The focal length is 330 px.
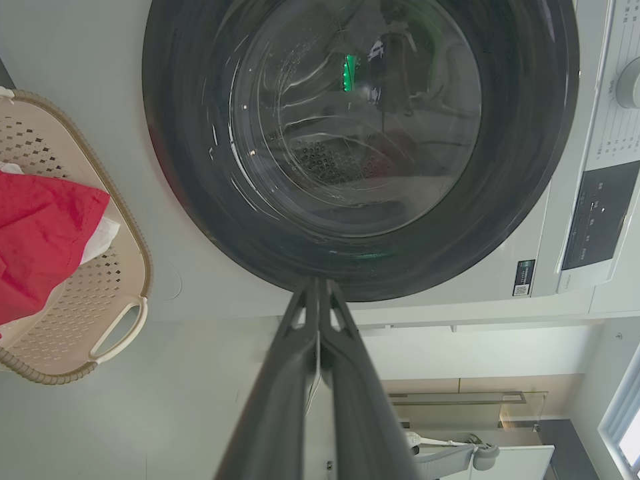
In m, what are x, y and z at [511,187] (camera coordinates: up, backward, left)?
(0.057, -0.351, -0.208)

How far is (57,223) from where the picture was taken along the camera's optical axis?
36.2 centimetres

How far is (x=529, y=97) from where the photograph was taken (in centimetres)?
30.1

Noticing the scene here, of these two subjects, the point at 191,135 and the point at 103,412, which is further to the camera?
the point at 103,412

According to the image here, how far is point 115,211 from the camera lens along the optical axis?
411mm

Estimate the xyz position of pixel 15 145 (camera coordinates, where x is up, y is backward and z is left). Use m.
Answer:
(0.104, -0.345, 0.334)

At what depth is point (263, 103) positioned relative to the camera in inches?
16.00

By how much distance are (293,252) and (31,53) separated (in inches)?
15.02

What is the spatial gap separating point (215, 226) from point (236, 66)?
191 mm

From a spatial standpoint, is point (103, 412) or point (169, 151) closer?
point (169, 151)

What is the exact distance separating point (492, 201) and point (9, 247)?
1.694 ft

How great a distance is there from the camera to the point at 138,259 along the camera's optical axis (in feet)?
1.429

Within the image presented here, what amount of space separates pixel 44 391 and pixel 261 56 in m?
0.517

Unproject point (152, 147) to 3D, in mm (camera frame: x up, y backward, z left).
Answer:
(114, -400, 208)

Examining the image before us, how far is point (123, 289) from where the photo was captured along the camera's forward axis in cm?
42.2

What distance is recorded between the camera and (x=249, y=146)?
0.416 meters

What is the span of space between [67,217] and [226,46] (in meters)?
0.263

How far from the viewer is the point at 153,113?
13.74 inches

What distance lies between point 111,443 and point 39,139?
48.2 cm

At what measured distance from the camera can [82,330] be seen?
0.378 meters
